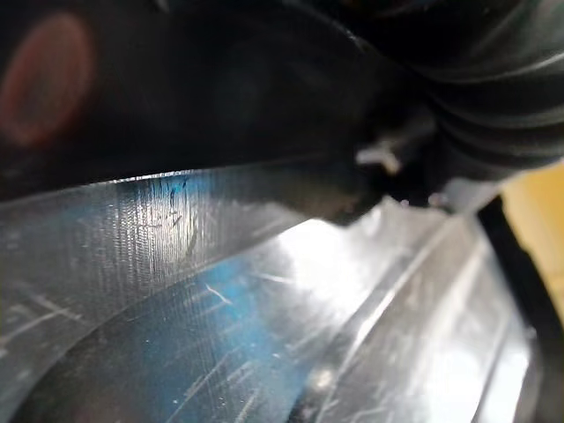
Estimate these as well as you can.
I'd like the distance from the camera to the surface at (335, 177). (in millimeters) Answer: 149 mm
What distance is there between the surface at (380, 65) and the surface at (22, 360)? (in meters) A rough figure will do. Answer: 0.15 m
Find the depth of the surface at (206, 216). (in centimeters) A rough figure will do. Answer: 10 cm
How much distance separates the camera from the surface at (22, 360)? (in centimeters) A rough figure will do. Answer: 7 cm
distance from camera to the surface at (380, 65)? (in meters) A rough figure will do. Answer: 0.12 m
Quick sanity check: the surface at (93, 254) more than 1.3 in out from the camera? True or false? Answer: true
